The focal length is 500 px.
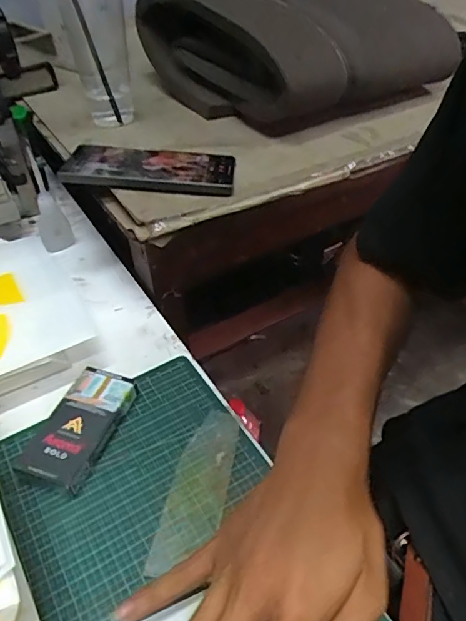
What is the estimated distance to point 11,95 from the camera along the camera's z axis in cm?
78.4

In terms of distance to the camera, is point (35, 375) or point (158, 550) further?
point (35, 375)

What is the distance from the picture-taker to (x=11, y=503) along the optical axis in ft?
1.14

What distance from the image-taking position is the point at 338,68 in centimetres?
55.4

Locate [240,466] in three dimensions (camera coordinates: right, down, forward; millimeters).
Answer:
(5, 113, 360)

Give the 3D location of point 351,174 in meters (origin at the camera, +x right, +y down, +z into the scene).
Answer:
(0.125, -0.143, 0.526)

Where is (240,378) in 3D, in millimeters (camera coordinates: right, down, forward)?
(18, 169, 1244)

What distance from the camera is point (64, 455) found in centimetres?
35.5

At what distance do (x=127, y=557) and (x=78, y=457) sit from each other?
78mm

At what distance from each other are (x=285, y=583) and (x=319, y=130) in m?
0.49

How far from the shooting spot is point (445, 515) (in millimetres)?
381

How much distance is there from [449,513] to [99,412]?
27.7cm

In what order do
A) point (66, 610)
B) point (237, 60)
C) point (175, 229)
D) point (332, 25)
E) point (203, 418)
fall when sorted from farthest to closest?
point (237, 60)
point (332, 25)
point (175, 229)
point (203, 418)
point (66, 610)

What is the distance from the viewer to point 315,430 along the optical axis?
30.5 cm

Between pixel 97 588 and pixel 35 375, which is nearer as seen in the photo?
pixel 97 588

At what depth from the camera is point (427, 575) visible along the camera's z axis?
36.2 centimetres

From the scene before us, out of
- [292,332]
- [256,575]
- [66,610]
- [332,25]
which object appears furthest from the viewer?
[292,332]

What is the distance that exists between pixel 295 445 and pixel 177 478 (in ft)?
0.33

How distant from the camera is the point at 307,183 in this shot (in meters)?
0.50

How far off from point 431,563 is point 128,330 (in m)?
0.32

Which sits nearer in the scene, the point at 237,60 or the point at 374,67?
the point at 374,67

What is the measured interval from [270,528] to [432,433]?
216mm

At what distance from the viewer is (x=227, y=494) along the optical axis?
34.5 cm
